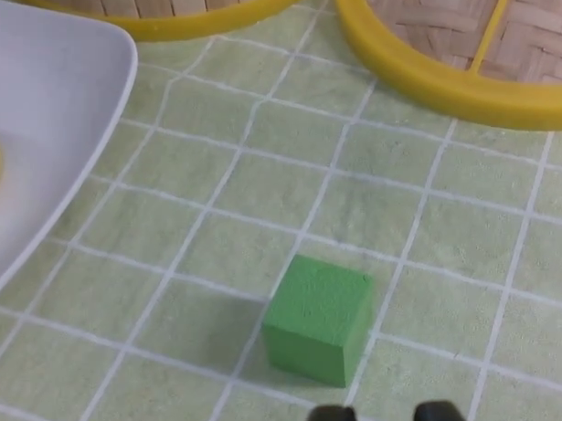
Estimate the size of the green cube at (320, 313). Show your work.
True size ~ 4.7 cm
Opposite edges: (301, 375), (335, 265)
Size in pixels = sqrt((335 - 301)**2 + (375 - 265)**2) = 115 px
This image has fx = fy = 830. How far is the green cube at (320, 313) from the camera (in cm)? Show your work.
Depth = focal length * true size / size in pixels = 830 * 4.7 / 115 = 33.9 cm
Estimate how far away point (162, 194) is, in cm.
40.6
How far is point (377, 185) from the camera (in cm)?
40.7
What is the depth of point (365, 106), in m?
0.44
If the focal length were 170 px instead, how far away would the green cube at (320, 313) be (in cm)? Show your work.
Depth = focal length * true size / size in pixels = 170 * 4.7 / 115 = 6.9 cm
